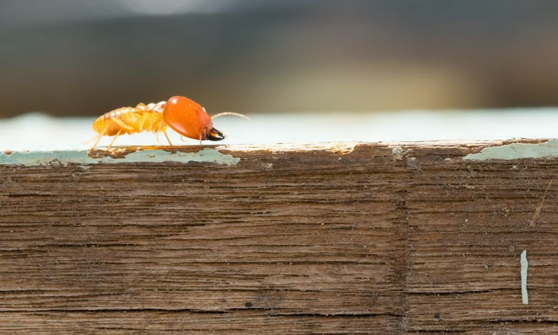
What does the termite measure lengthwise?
12mm.
